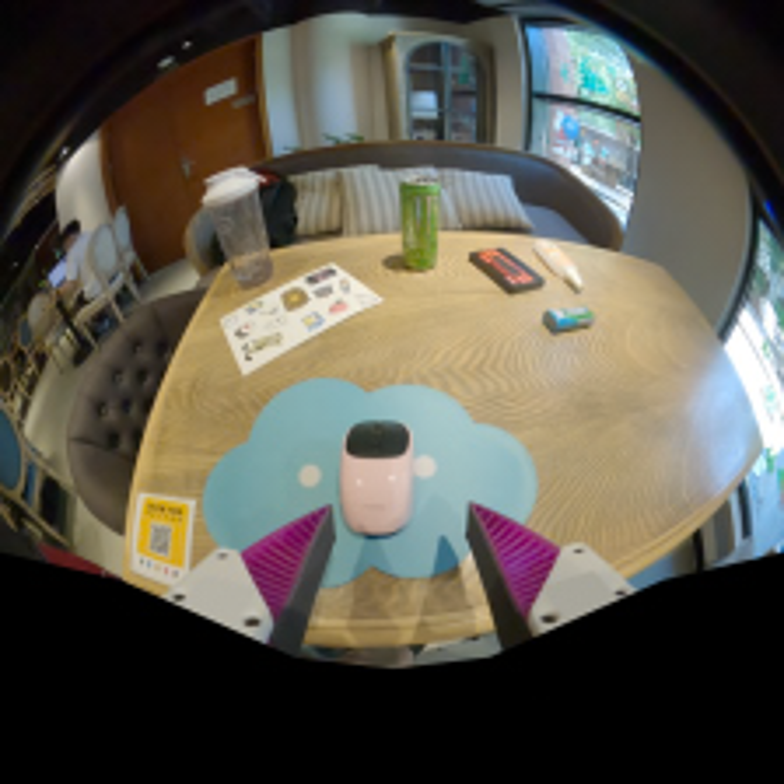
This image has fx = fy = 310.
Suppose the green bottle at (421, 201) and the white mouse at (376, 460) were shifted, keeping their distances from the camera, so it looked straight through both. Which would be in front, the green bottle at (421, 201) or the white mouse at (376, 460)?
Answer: the white mouse
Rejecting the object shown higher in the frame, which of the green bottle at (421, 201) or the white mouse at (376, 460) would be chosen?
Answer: the white mouse
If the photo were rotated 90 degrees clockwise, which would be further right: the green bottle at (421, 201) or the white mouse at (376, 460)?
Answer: the green bottle
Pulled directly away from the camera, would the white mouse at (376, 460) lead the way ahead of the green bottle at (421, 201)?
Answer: no
